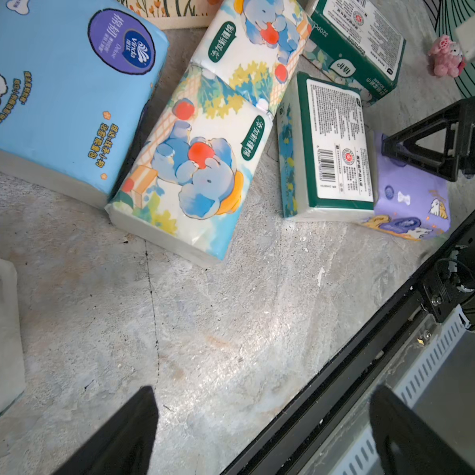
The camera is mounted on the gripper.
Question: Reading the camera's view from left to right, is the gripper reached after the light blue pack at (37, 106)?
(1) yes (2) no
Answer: (1) yes

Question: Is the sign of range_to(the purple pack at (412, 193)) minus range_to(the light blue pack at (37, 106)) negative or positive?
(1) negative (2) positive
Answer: (2) positive

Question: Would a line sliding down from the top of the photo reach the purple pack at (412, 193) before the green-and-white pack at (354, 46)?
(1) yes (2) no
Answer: (2) no

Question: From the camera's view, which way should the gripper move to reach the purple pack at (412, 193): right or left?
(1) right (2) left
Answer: (1) right

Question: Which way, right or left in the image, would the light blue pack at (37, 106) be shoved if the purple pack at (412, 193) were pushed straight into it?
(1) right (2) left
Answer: (2) left

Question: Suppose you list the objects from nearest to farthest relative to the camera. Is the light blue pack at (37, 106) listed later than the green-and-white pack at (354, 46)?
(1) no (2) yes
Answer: (1) no

